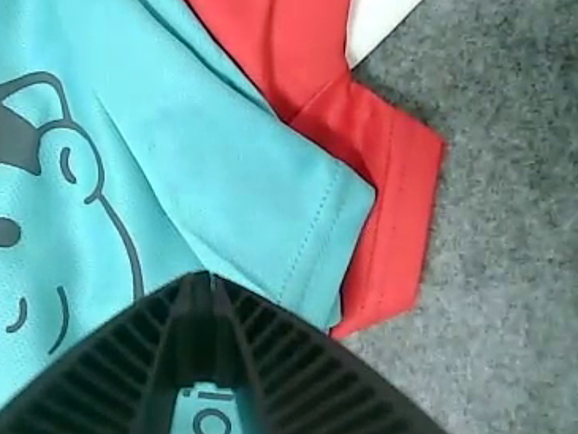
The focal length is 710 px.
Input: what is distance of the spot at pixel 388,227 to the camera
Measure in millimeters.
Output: Around 239 mm
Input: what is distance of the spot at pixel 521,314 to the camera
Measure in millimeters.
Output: Around 253 mm
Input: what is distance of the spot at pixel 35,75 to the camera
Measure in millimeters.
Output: Around 214 mm
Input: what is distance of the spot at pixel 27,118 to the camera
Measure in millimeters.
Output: Around 212 mm
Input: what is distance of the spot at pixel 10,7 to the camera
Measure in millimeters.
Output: Around 211 mm
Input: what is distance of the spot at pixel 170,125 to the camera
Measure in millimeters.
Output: Around 206 mm
